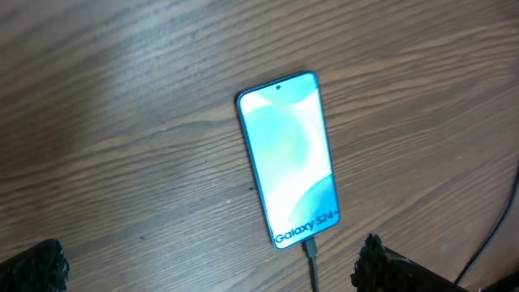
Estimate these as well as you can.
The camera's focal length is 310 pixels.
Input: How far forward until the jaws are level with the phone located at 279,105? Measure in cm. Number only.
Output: 17.9
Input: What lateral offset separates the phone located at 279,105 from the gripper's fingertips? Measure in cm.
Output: 5.2 right
